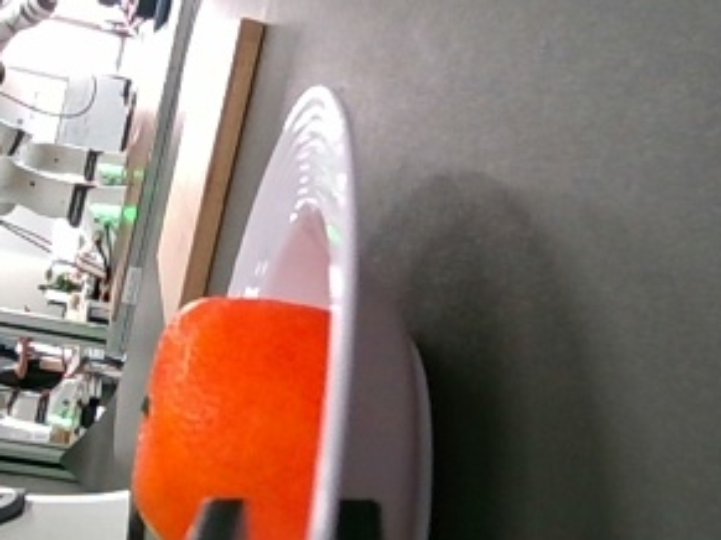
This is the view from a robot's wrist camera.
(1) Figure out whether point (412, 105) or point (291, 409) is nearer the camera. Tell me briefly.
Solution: Point (291, 409) is the nearer one.
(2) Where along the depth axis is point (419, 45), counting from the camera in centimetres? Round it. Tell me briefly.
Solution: I'd estimate 29 cm.
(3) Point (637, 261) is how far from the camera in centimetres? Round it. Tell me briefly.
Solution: Estimated at 15 cm.
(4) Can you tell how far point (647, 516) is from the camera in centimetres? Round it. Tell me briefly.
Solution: Looks like 14 cm.
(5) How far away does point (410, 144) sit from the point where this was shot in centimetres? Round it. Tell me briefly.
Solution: It's 28 cm away.
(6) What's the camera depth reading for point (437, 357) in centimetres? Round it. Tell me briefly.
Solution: The camera is 23 cm from point (437, 357).
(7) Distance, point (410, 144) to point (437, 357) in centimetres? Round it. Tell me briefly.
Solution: Roughly 8 cm.
